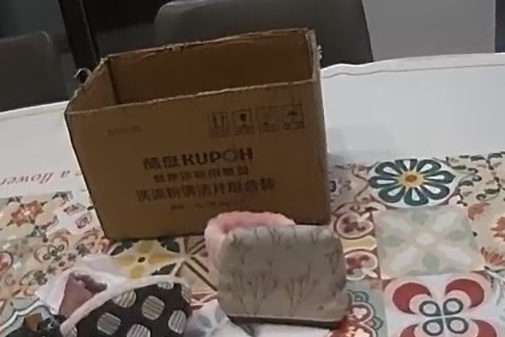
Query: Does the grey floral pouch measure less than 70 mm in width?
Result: No.
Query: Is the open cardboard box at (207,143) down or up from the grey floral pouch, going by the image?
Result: Up.
